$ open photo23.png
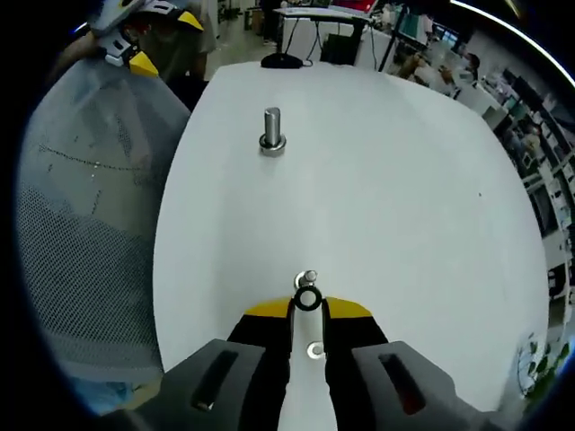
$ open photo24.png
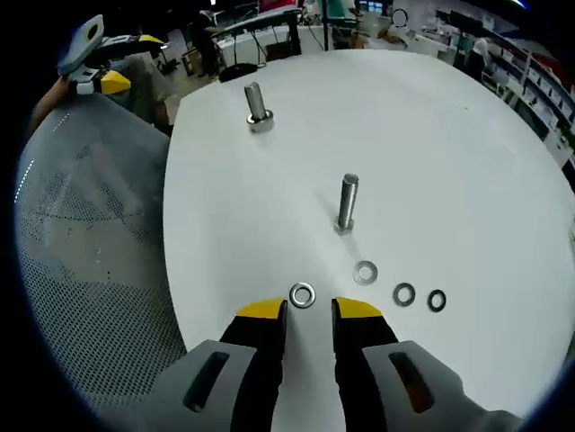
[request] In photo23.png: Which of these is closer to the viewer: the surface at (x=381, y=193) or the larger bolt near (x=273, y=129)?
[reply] The larger bolt near (x=273, y=129)
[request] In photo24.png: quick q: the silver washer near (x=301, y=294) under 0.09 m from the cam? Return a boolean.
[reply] False
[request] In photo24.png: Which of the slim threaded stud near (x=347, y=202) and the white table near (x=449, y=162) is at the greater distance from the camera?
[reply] The white table
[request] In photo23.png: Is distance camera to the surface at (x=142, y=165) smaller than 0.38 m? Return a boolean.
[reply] True
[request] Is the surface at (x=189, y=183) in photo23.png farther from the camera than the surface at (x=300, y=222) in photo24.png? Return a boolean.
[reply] True
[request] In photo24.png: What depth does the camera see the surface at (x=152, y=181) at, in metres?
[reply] 0.24 m
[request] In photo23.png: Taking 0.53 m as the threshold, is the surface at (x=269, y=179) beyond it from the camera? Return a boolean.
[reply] False
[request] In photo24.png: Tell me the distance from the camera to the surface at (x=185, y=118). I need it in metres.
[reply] 0.32 m
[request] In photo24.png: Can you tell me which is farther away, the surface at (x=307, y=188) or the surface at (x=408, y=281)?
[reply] The surface at (x=307, y=188)
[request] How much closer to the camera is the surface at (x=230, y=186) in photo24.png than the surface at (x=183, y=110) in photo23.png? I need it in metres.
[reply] 0.09 m
